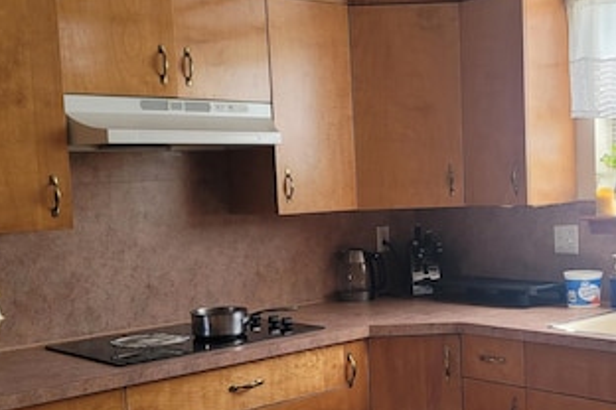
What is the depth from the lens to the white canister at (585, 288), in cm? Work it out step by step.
Opposite edges: (564, 287), (602, 287)
Physical size parallel to the image plane ≈ 13.6 cm
Size in the image = 602 - 564 = 38 px
Focal length ≈ 940 px
Depth = focal length · physical size / size in the image = 940 · 13.6 / 38 = 336.4 cm
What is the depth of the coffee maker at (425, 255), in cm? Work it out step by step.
Opposite edges: (421, 226), (421, 295)
Physical size parallel to the image plane ≈ 28.7 cm
Size in the image = 295 - 226 = 69 px
Depth = focal length · physical size / size in the image = 940 · 28.7 / 69 = 391.0 cm
